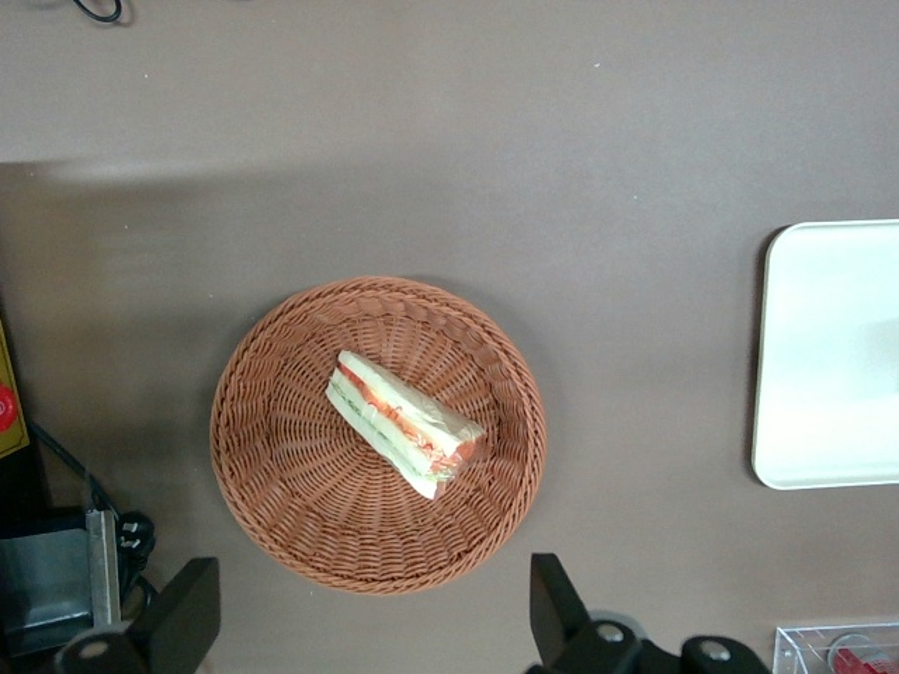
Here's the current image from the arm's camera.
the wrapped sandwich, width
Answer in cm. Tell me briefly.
Approximately 6.0 centimetres.
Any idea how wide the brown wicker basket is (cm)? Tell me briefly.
I'd put it at 28.7 centimetres.
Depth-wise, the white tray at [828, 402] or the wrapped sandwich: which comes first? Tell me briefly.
It looks like the wrapped sandwich is nearer.
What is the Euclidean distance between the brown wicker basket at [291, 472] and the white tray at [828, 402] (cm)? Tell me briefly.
That's roughly 53.2 centimetres.
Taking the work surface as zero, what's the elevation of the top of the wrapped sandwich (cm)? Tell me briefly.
Its top is 12.8 centimetres up.
